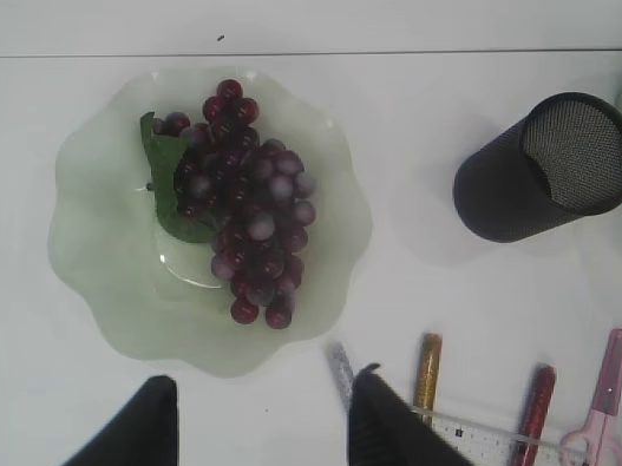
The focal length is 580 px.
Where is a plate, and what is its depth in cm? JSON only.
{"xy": [150, 291], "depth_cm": 42.7}
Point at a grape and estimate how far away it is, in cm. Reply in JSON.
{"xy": [244, 313], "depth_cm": 37.4}
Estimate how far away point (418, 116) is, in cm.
47.9
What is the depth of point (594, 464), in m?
0.444
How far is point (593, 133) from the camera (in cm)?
40.6
